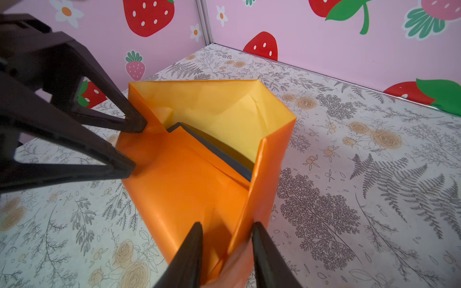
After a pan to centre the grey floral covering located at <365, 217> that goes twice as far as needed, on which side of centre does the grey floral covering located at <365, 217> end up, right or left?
left
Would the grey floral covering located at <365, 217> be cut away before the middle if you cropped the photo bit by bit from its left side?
no
